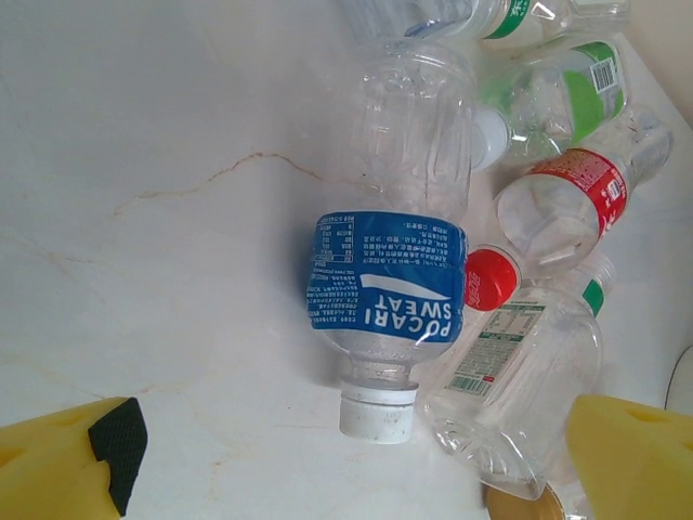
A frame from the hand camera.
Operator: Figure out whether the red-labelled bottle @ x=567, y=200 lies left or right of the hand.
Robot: Right.
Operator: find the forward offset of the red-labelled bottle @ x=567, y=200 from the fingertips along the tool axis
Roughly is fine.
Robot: 15 cm.
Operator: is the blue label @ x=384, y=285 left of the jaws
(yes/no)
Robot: No.
